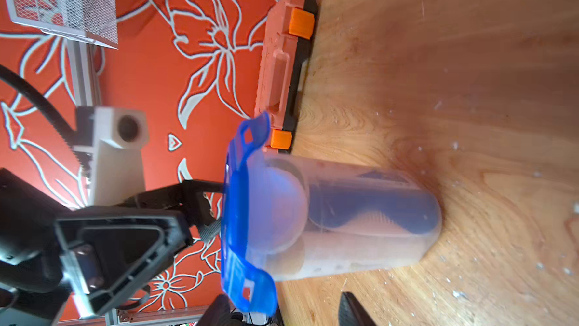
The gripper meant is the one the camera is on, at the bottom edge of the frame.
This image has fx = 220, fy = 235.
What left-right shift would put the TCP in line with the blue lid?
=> 2.2 cm to the left
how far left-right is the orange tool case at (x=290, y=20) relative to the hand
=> 0.6 cm to the right
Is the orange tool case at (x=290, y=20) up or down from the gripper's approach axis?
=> up
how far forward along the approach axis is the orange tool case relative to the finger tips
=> about 37.6 cm
